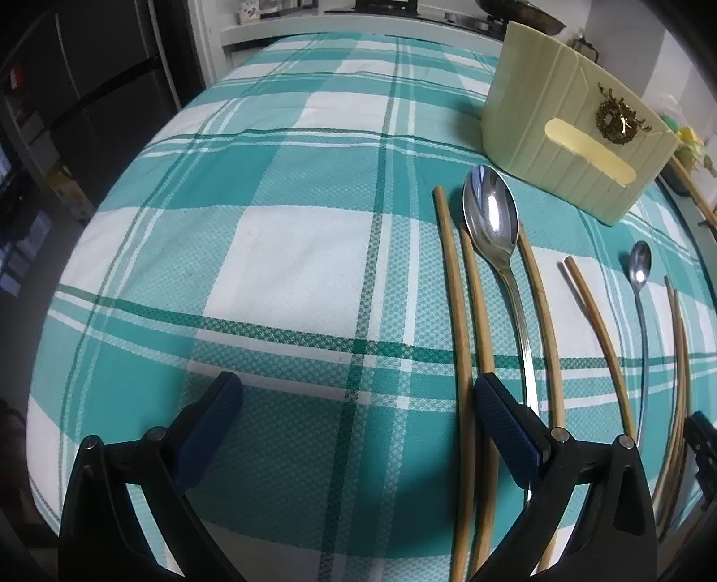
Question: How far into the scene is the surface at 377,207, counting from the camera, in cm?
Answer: 15.7cm

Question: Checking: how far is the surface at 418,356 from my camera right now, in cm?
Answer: 11.9cm

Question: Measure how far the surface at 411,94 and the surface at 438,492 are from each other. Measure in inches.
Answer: 13.4in

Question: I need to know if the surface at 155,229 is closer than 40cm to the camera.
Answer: yes

